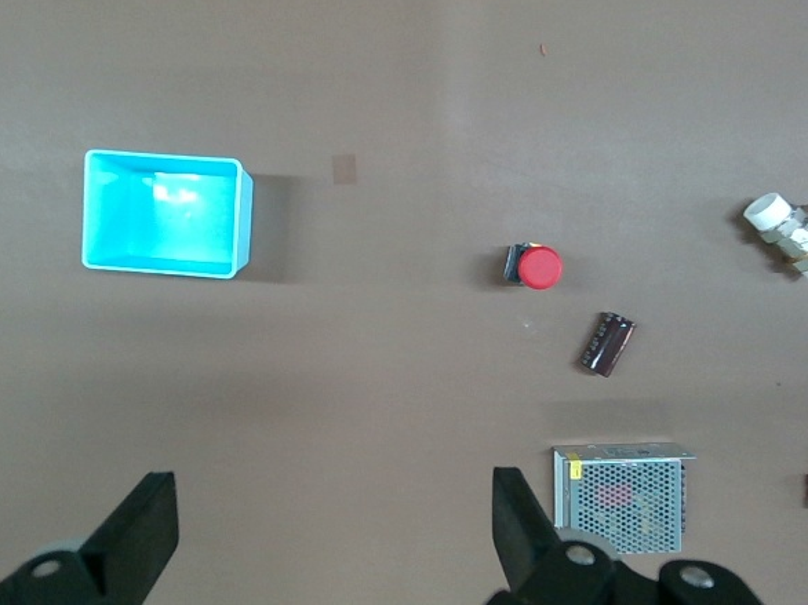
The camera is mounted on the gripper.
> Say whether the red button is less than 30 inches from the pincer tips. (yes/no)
yes
